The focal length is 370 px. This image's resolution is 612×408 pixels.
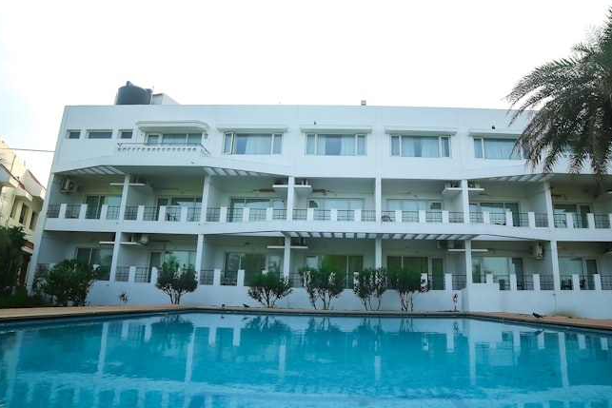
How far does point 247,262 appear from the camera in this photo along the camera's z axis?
1991cm

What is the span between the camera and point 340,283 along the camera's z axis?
16.1 metres

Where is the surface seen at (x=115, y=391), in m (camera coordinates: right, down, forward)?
(-2.25, 2.27, 4.76)

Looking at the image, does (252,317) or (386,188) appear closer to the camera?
(252,317)

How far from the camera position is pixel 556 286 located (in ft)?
50.2

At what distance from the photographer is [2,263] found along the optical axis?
53.4 feet

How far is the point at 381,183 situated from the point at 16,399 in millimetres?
16075

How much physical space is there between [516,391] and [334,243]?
14825 millimetres

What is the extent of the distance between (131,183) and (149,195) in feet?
4.68

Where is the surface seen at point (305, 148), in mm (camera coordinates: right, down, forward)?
(98, -2841, 19415)

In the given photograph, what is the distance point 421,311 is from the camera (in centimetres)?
1577

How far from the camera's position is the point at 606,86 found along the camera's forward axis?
10731 mm

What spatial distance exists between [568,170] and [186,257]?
19.5 meters

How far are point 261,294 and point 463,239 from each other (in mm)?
9677

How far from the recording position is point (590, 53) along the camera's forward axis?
11.6 m

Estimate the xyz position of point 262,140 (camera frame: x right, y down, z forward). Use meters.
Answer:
(-2.16, -3.36, 20.14)

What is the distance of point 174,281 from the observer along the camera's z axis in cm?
1682

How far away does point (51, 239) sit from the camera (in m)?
20.0

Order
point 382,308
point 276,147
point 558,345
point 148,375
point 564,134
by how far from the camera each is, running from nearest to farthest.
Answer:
1. point 148,375
2. point 558,345
3. point 564,134
4. point 382,308
5. point 276,147

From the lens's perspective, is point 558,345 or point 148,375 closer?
point 148,375

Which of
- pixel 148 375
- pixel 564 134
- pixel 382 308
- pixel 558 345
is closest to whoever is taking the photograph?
pixel 148 375

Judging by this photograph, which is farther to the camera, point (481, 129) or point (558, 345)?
point (481, 129)

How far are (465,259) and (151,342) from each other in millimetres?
13644
